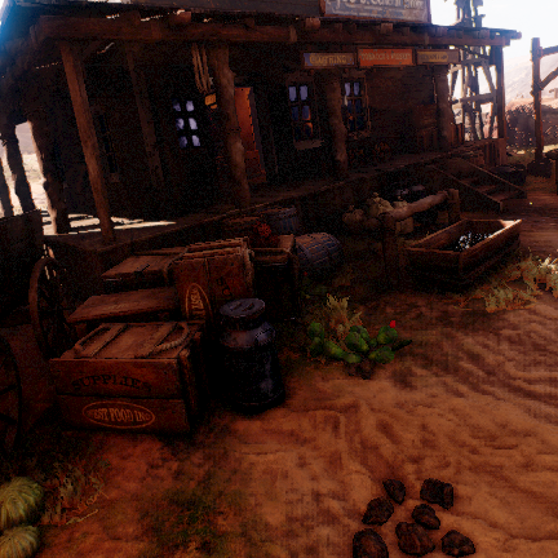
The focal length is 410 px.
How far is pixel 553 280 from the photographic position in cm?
477

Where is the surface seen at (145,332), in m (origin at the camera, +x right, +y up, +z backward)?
(-1.12, -0.44, -3.38)

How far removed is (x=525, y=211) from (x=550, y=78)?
16.2 ft

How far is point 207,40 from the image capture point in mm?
5248

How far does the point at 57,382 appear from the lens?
10.1 feet

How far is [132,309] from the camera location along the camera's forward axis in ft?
12.0

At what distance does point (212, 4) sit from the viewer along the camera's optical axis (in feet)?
24.2

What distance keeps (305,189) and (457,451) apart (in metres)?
5.49

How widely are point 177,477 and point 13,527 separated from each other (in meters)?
0.92

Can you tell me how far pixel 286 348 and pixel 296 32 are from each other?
199 inches

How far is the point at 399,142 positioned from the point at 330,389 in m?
10.5

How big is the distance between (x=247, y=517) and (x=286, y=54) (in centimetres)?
900

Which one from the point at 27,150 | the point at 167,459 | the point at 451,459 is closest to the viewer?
the point at 451,459

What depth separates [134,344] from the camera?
3.19m

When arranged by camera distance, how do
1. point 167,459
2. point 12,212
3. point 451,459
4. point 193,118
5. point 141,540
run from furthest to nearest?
point 12,212 → point 193,118 → point 167,459 → point 451,459 → point 141,540

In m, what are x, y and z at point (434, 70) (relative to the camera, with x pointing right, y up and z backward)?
(3.65, 4.97, -9.86)

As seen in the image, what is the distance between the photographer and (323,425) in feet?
9.89

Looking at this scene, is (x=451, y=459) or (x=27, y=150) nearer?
(x=451, y=459)

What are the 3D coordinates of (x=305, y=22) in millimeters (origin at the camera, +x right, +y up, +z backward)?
(408, 3990, -6124)

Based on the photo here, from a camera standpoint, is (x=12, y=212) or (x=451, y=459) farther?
(x=12, y=212)

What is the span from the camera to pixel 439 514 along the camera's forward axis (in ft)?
7.53

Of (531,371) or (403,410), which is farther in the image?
(531,371)

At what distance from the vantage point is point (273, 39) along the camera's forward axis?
5963mm
